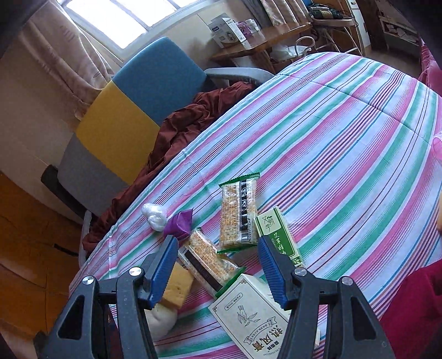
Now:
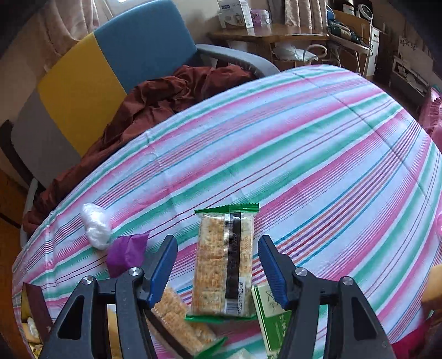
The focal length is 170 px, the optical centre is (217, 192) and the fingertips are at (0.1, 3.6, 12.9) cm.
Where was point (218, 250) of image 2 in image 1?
[234, 202]
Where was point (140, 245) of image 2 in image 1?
[187, 217]
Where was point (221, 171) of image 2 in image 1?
[235, 161]
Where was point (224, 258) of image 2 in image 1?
[237, 206]
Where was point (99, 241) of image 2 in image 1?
[158, 224]
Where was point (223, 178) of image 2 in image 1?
[237, 165]
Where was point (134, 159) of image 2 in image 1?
[177, 169]
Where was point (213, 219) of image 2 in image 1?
[229, 186]
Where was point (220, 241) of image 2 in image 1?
[234, 197]
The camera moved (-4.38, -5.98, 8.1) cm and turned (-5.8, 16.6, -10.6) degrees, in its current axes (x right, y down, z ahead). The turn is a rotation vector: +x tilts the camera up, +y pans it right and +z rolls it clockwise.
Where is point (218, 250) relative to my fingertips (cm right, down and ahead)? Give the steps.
Match in image 1: (234, 202)
Lens distortion: small
Corrected for the turn = (234, 202) rotated by (5.8, -16.6, 10.6) degrees = (184, 183)
Shift in y = 183 - 250 = -67 px
Pixels from centre = 183 - 192 = -9 px
Depth = (focal length × move down - pixels from centre × move ahead) / shift = (170 × (-5.98) - (-9) × 8.1) / (-67) = (-1016.6 - (-72.9)) / (-67) = -943.7 / (-67) = 14.1 cm
Right of the camera ≈ 0.1 cm
Down from the camera ≈ 5.0 cm
Offset = (right, down, depth) - fingertips = (0.1, 5.0, 14.1) - (0.1, 3.6, 12.9) = (0.0, 1.4, 1.2) cm
Is that point where the fingertips would close? maybe
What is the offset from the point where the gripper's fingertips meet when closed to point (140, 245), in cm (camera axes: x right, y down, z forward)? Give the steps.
Match in image 1: (187, 217)
Lens distortion: too large to triangulate
Depth by eye ≈ 16.3 cm
Right of the camera ≈ -8.3 cm
Down from the camera ≈ 5.6 cm
Offset = (right, down, depth) - fingertips = (-8.3, 5.6, 16.3) - (0.1, 3.6, 12.9) = (-8.4, 2.0, 3.4) cm
Is that point where the fingertips would close? no
